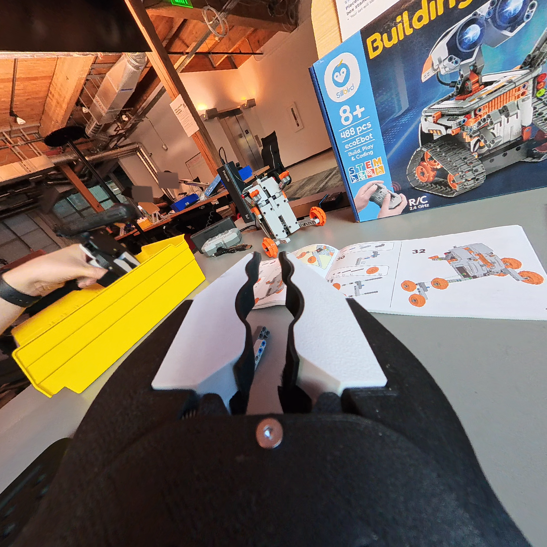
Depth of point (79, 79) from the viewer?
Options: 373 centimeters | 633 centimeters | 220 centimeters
373 centimeters
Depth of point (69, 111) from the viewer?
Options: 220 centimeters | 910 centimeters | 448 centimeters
448 centimeters
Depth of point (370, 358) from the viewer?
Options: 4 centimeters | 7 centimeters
7 centimeters
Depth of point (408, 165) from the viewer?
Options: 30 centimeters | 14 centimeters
30 centimeters
